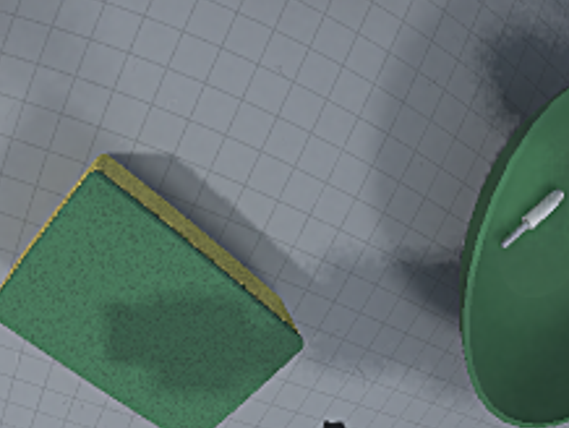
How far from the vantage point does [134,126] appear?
7.04 inches

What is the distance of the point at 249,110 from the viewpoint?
18.9cm

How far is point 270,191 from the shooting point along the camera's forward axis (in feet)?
0.66

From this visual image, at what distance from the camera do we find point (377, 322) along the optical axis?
0.757 ft

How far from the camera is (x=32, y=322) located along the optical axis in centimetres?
15.0

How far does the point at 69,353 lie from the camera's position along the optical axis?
0.16 m

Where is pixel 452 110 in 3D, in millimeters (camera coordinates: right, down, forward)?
(74, -46, 210)

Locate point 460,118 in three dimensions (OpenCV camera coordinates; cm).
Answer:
(7.8, -4.3, 21.2)

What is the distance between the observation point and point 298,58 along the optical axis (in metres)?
0.19

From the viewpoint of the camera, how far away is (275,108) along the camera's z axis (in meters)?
0.19
